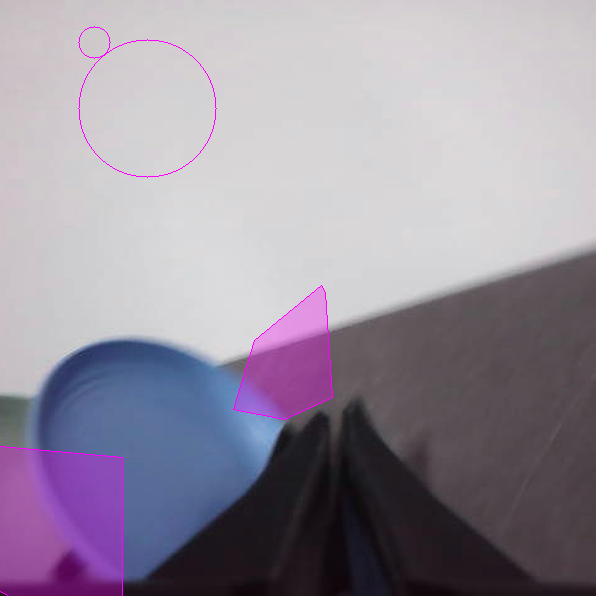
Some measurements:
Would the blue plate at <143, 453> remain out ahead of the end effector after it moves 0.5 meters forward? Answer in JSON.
{"result": false}
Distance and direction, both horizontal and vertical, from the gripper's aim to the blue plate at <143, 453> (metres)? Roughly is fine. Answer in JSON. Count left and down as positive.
{"left_m": 0.12, "down_m": 0.15}
